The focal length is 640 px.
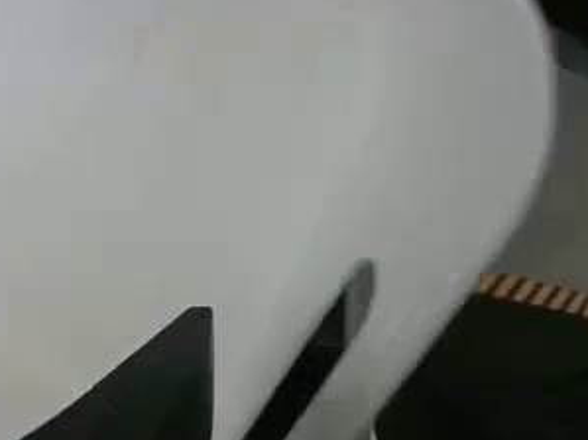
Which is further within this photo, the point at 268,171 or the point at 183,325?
the point at 268,171

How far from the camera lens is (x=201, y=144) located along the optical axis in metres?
0.24

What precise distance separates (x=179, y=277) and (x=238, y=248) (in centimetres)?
2.7

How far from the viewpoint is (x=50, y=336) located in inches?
10.02

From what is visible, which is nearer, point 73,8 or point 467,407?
point 467,407

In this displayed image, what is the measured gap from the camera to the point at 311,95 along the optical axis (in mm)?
234

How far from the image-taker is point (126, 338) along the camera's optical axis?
0.843 ft

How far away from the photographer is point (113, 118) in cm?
23.0

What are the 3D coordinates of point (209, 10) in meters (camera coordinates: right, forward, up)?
(-0.030, 0.222, 0.074)

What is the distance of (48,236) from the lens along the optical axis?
241 millimetres

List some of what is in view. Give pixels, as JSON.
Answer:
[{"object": "end wall", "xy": [388, 201]}]

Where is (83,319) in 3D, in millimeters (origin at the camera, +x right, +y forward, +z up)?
(-87, 254, -41)

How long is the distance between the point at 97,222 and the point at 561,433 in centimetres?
20.7

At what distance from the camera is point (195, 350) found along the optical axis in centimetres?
8.6

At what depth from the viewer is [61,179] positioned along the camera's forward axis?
23.3 centimetres

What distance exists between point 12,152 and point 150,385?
17.7 centimetres

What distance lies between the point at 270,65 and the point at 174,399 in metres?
0.18

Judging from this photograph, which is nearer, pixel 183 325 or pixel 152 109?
pixel 183 325
